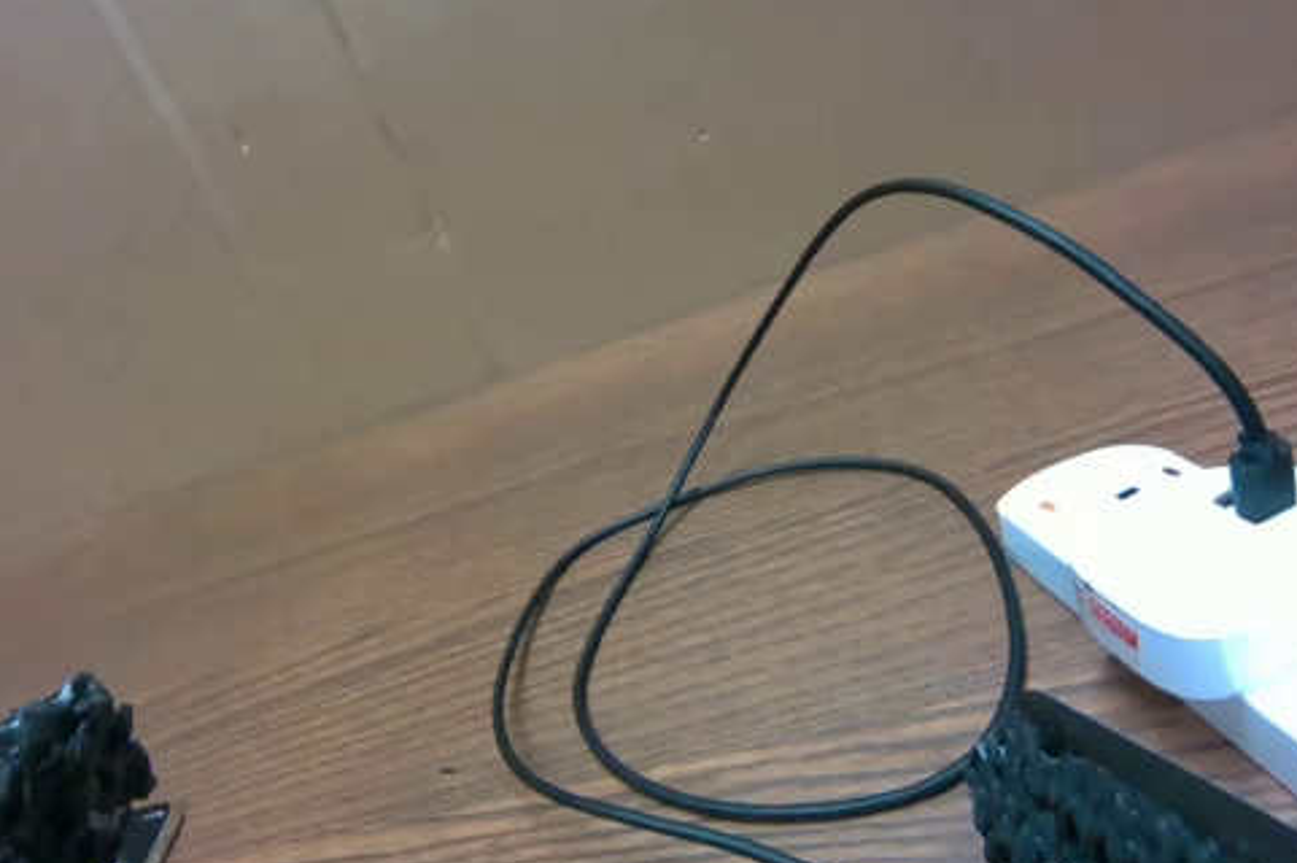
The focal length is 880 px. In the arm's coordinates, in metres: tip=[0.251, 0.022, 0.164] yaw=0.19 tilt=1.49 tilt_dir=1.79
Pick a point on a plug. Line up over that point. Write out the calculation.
Plug: pixel (1260, 478)
Where the gripper would land: below the image
Error right in the image ≈ 0.144 m
Error up in the image ≈ 0.118 m
Image right, in the arm's axes = (cos(yaw), sin(yaw)) = (cos(0.19), sin(0.19)) = (0.982, 0.189)
Image up, in the arm's axes = (-sin(yaw), cos(yaw)) = (-0.189, 0.982)
Move = error right × image right + error up × image up = 0.144 × (0.982, 0.189) + 0.118 × (-0.189, 0.982) = (0.119, 0.143) m
Goal = tip + move = (0.251, 0.022) + (0.119, 0.143) = (0.370, 0.165) m
Length of the move = √(0.119² + 0.143²) = 0.186 m
Lined up before moving (within 0.02 m)? 0.186 ≥ 0.02, so no
